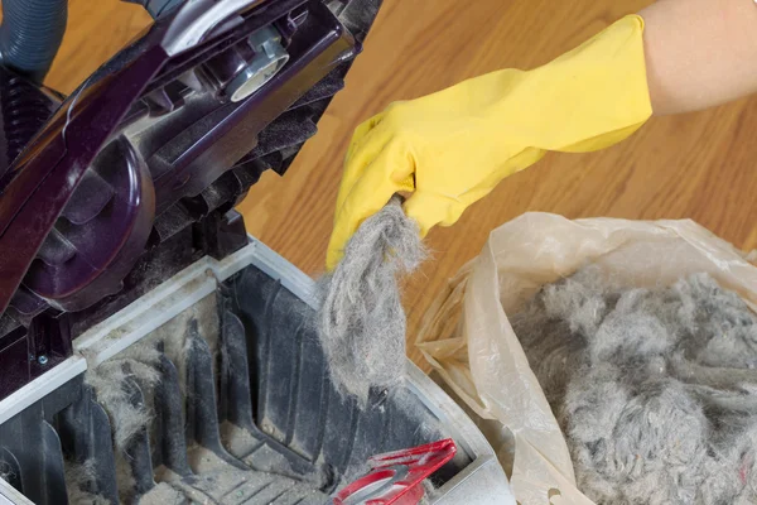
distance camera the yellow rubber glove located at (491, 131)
About 111.0 centimeters
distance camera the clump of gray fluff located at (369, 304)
About 108.0 centimeters
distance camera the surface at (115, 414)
About 115.8 centimeters
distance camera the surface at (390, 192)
About 109.6 centimeters
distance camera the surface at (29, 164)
About 94.4 centimeters
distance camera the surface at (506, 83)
About 112.9 centimeters
